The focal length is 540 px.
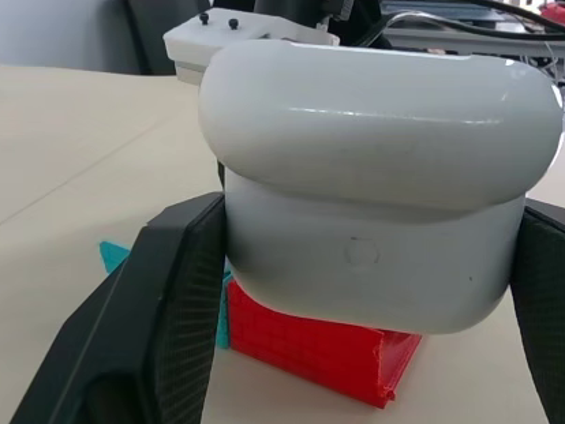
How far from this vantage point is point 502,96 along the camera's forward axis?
72mm

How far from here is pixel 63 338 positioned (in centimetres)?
6.7

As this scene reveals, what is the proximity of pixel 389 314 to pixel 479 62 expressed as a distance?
0.144 ft

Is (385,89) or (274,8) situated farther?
(274,8)

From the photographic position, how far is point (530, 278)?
0.085m

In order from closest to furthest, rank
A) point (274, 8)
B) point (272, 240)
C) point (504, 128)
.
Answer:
point (504, 128) < point (272, 240) < point (274, 8)

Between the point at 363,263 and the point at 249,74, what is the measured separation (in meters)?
0.036

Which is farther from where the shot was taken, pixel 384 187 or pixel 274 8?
pixel 274 8

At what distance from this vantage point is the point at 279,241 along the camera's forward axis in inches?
3.58

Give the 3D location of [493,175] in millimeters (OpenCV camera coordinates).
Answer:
(30, -5, 73)

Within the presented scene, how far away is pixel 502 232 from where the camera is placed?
0.275ft

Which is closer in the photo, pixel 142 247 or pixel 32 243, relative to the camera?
pixel 142 247

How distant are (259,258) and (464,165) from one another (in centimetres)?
3.9

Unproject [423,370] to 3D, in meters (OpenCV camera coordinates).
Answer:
(0.068, 0.077, 0.261)

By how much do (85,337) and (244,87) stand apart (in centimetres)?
4.0

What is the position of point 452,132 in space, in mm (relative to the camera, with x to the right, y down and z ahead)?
(23, -11, 72)

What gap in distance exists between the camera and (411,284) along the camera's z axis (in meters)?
0.088

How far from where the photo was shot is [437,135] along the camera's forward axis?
72 millimetres

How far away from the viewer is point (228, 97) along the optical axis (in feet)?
0.268

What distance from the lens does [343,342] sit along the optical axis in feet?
0.709

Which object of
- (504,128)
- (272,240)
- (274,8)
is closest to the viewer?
(504,128)

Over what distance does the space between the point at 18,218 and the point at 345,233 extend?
37.7cm

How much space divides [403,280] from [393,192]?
1.8 cm
